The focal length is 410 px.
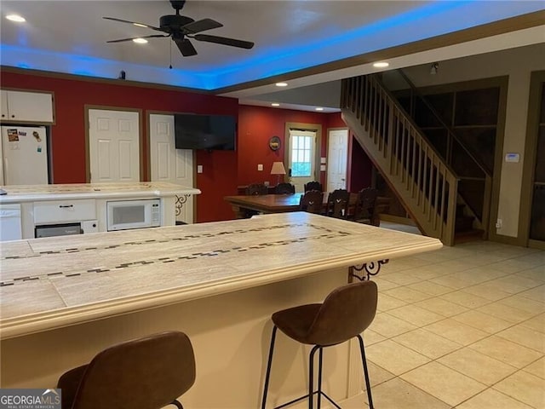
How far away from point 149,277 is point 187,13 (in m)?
3.37

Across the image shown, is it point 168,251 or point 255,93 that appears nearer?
point 168,251

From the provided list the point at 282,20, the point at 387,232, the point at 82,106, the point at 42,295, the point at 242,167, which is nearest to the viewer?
the point at 42,295

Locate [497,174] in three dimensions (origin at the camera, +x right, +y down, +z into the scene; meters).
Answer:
(3.53, -0.47, 6.37)

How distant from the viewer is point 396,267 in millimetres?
5062

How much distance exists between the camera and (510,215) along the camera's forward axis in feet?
20.4

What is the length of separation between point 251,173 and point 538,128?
202 inches

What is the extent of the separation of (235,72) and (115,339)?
5.65m

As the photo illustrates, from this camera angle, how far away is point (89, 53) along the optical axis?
218 inches

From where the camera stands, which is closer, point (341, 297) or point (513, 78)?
point (341, 297)

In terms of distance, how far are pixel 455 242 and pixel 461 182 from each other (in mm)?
1411

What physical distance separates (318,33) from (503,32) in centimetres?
190

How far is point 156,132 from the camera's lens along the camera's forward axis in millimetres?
6488

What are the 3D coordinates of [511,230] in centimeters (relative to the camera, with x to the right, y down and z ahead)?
(367, 40, 623)

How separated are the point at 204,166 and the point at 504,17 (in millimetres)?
4922

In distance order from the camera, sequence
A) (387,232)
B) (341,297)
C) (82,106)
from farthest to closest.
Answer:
1. (82,106)
2. (387,232)
3. (341,297)

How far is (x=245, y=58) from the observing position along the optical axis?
5781mm

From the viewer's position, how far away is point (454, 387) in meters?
2.44

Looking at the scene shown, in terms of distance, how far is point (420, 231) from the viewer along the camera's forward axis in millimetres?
6637

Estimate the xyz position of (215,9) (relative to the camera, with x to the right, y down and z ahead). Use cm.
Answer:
(-53, -181, 377)

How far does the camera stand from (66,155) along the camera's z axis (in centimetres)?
582

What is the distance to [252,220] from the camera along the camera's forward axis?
2412mm

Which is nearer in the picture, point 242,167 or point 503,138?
point 503,138
